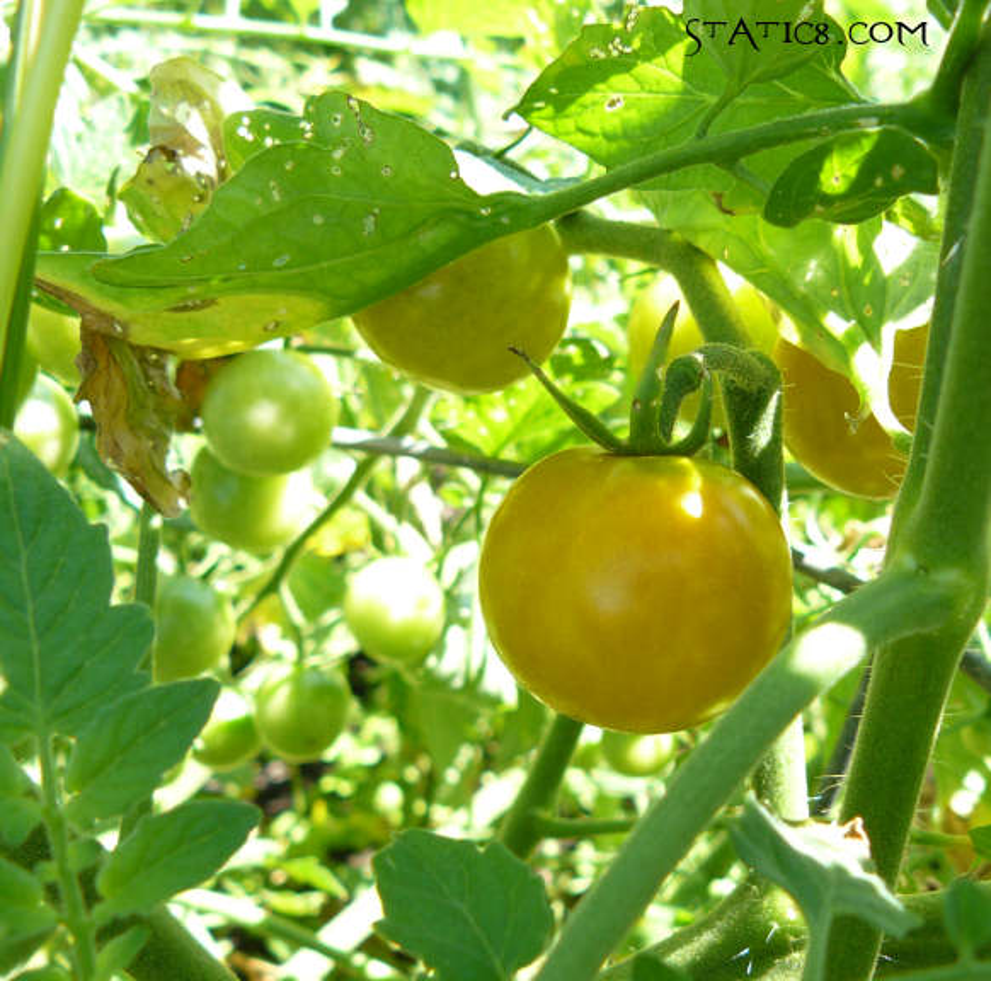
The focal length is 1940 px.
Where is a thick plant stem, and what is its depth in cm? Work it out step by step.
Pixel: (738, 760)
Endpoints: (540, 978), (905, 576)
Apparent size = √((905 − 540)² + (978 − 576)²) = 543 px
Physical size ≈ 5.0 cm
Depth = focal length × physical size ÷ apparent size = 1940 × 5.0 ÷ 543 = 17.9 cm
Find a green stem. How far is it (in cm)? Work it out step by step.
Pixel: (736, 150)
Endpoints: (528, 205), (923, 106)
Apparent size = √((923 − 528)² + (205 − 106)²) = 407 px
Physical size ≈ 4.6 cm
Depth = focal length × physical size ÷ apparent size = 1940 × 4.6 ÷ 407 = 21.9 cm
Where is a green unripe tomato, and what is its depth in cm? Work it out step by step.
Pixel: (477, 314)
Endpoints: (380, 356), (569, 273)
Apparent size = √((569 − 380)² + (356 − 273)²) = 206 px
Physical size ≈ 2.8 cm
Depth = focal length × physical size ÷ apparent size = 1940 × 2.8 ÷ 206 = 26.4 cm
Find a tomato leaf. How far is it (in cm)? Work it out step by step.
Pixel: (297, 235)
Endpoints: (82, 312), (537, 200)
Apparent size = √((537 − 82)² + (312 − 200)²) = 469 px
Physical size ≈ 5.4 cm
Depth = focal length × physical size ÷ apparent size = 1940 × 5.4 ÷ 469 = 22.3 cm
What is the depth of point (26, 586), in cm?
18.5
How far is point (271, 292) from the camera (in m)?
0.231
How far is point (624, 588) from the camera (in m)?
0.230
